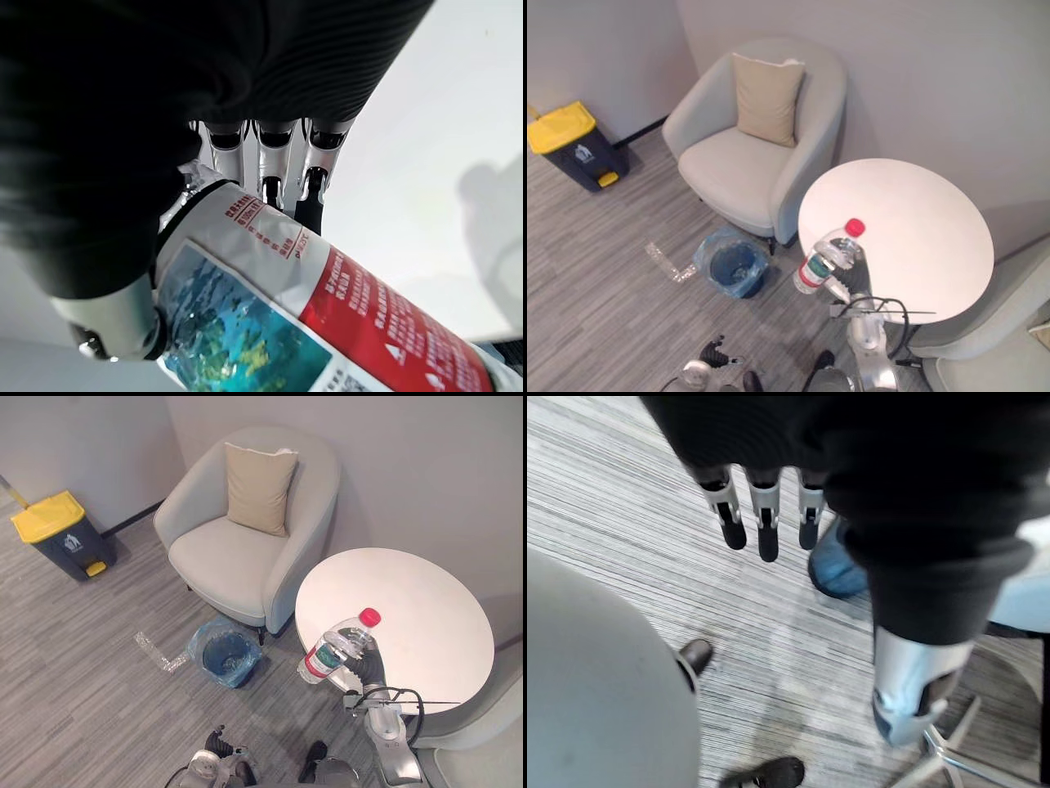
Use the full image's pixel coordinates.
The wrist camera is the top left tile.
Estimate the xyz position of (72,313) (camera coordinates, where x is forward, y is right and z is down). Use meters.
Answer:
(0.062, -0.045, 0.027)

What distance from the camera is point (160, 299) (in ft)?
0.263

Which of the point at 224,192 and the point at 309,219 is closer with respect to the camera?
the point at 224,192

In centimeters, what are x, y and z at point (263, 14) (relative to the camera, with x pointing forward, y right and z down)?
(4.2, 0.2, -3.2)

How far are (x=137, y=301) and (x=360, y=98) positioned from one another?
0.278ft

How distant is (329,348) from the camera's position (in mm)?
73

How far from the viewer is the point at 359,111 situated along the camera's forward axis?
0.283 feet

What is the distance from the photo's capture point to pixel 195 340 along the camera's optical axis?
0.076 metres

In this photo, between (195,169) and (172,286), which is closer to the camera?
(172,286)

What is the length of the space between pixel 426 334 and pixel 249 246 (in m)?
0.067

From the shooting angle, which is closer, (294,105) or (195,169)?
(294,105)

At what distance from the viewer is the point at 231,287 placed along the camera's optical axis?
8.0 cm

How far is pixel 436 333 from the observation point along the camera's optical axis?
0.283ft

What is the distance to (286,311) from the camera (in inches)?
3.04

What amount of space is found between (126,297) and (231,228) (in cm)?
3.8

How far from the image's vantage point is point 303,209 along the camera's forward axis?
15.0cm

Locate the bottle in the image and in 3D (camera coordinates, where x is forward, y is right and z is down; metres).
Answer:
(286, 311), at (0.077, 0.010, 0.033)

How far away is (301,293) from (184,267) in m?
0.039
